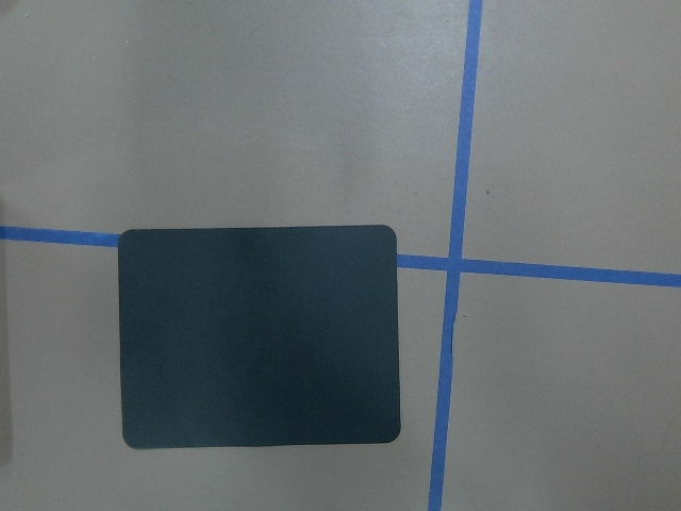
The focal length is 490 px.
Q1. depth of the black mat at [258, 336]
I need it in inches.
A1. 14.6

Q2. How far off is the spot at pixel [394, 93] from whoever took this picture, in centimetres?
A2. 37.1

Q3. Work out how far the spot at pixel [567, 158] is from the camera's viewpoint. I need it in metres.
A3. 0.374

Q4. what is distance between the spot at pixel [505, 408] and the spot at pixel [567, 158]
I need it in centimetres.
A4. 19.7

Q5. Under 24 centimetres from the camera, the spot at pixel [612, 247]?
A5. nope

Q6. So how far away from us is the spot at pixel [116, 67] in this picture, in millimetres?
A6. 367

